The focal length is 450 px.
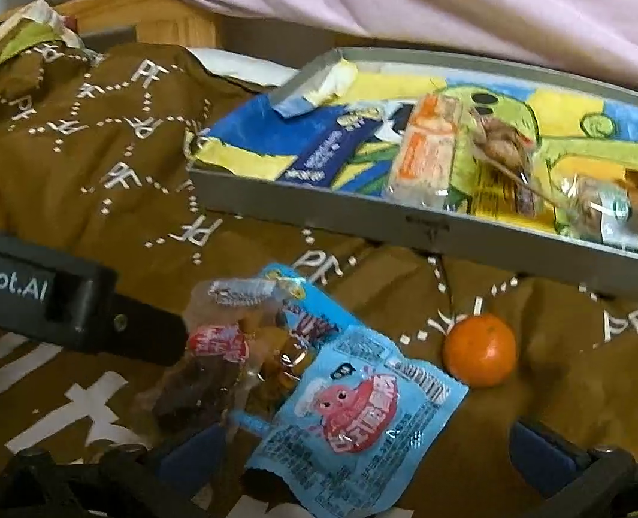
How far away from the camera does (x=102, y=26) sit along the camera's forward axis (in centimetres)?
49.8

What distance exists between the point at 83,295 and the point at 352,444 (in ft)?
0.366

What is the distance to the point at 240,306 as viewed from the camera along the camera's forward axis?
218mm

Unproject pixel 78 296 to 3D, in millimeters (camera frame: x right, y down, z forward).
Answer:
(-53, 7, 87)

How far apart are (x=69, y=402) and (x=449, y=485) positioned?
0.171 metres

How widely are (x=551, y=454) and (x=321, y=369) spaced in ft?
0.375

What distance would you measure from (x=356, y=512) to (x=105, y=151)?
0.334 meters

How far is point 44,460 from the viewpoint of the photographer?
2.94 inches

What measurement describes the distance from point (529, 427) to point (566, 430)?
4.5 cm

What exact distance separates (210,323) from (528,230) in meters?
0.161

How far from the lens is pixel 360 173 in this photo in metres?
0.310

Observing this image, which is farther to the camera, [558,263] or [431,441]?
[558,263]

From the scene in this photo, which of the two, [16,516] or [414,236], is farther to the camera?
[414,236]

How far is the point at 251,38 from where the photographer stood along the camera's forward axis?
0.480 metres

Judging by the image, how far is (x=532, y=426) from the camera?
0.345 feet

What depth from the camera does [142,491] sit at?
0.068 metres

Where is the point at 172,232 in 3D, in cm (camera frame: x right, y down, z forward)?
(-10.1, -2.0, 29.7)

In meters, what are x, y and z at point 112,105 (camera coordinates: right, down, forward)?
(-0.197, -0.149, 0.375)

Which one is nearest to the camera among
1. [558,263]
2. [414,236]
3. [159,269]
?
[558,263]

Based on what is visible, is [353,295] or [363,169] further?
[363,169]

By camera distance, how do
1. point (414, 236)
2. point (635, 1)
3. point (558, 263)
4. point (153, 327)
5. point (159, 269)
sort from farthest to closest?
point (635, 1)
point (159, 269)
point (414, 236)
point (558, 263)
point (153, 327)

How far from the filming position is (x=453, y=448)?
0.157m

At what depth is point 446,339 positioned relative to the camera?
194mm
